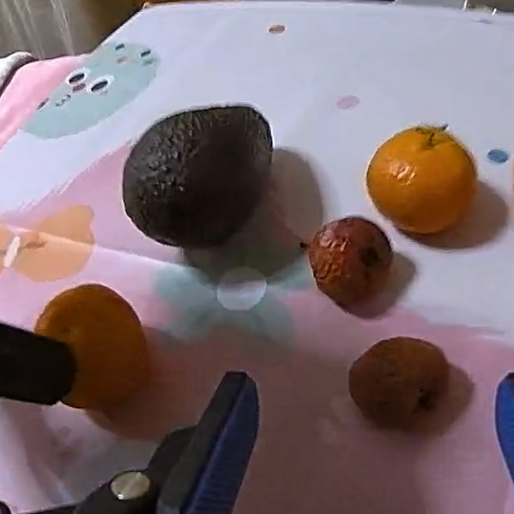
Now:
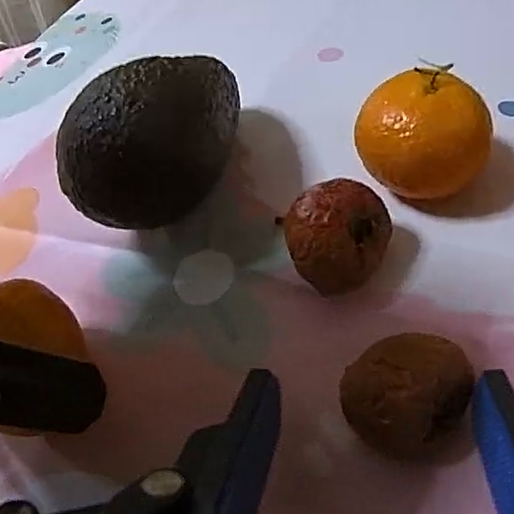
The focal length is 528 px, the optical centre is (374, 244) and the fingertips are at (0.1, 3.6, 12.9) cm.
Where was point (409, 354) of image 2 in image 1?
[401, 351]
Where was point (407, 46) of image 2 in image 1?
[414, 97]
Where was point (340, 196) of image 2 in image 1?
[353, 229]
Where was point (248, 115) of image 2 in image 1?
[279, 154]
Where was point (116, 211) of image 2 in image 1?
[175, 234]
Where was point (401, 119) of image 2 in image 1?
[403, 170]
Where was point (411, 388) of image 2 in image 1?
[401, 375]
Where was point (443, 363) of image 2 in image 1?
[426, 359]
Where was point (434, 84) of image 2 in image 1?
[431, 141]
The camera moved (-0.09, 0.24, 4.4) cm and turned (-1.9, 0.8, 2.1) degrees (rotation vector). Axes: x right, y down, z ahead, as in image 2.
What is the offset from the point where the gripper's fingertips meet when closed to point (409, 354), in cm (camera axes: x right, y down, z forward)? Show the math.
In image 1: (401, 351)
Lens distortion: small
With the camera's turn undone = (401, 351) rotated by (1.9, -0.8, -2.1) degrees = (397, 332)
Parallax in y = 332 - 354 = -22 px
Pixels from centre = 332 - 244 = 88 px
Depth = (focal length * move down - pixels from centre * move ahead) / parallax = (528 * 0.24 - 88 * 4.4) / (-22) = (126.72 - 387.2) / (-22) = -260.48 / (-22) = 11.8 cm
Right of the camera = (x - centre x) * depth / focal length = (409 - 374) * 11.8 / 528 = 0.8 cm
Down from the camera = (y - centre y) * depth / focal length = (354 - 244) * 11.8 / 528 = 2.5 cm
From the fingertips = (right, down, depth) - fingertips = (0.8, 2.5, 11.8) - (0.1, 3.6, 12.9) = (0.7, -1.1, -1.1) cm
Would closing now pinch that exact spot? maybe
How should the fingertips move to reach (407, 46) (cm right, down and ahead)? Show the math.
In image 1: (414, 97)
Lens distortion: too large to triangulate
Estimated depth ~ 24.3 cm
Right of the camera ~ 1.6 cm
Down from the camera ~ -9.6 cm
From the fingertips = (right, down, depth) - fingertips = (1.6, -9.6, 24.3) - (0.1, 3.6, 12.9) = (1.5, -13.2, 11.4) cm
Would closing now pinch that exact spot? no
